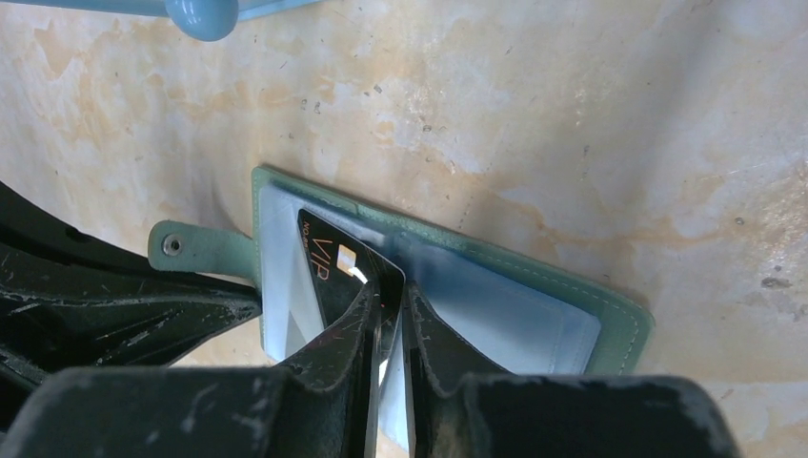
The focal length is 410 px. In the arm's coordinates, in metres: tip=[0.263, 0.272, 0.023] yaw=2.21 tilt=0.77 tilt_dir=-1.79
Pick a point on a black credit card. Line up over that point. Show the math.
Black credit card: at (346, 264)
Where the gripper would land: (406, 279)
Gap right in the image: about -0.023 m
Gap up in the image: about 0.004 m
Image right, in the arm's axes = (cos(yaw), sin(yaw)) = (cos(2.21), sin(2.21)) = (-0.597, 0.803)
Image up, in the arm's axes = (-sin(yaw), cos(yaw)) = (-0.803, -0.597)
Move = gap right * image right + gap up * image up = -0.023 * (-0.597, 0.803) + 0.004 * (-0.803, -0.597) = (0.011, -0.021) m
Goal = tip + move = (0.263, 0.272) + (0.011, -0.021) = (0.274, 0.251) m
Distance to move = sqrt(0.011^2 + (-0.021)^2) = 0.024 m
Already lined up (within 0.02 m)? 0.024 >= 0.02, so no
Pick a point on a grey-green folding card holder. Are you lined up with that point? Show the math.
Grey-green folding card holder: at (189, 248)
Where the gripper would land: (406, 279)
Gap right in the image: about -0.095 m
Gap up in the image: about 0.002 m
Image right, in the arm's axes = (cos(yaw), sin(yaw)) = (cos(2.21), sin(2.21)) = (-0.597, 0.803)
Image up, in the arm's axes = (-sin(yaw), cos(yaw)) = (-0.803, -0.597)
Move = gap right * image right + gap up * image up = -0.095 * (-0.597, 0.803) + 0.002 * (-0.803, -0.597) = (0.055, -0.077) m
Goal = tip + move = (0.263, 0.272) + (0.055, -0.077) = (0.318, 0.195) m
Distance to move = sqrt(0.055^2 + (-0.077)^2) = 0.095 m
Lined up (within 0.02 m)? 0.095 >= 0.02, so no
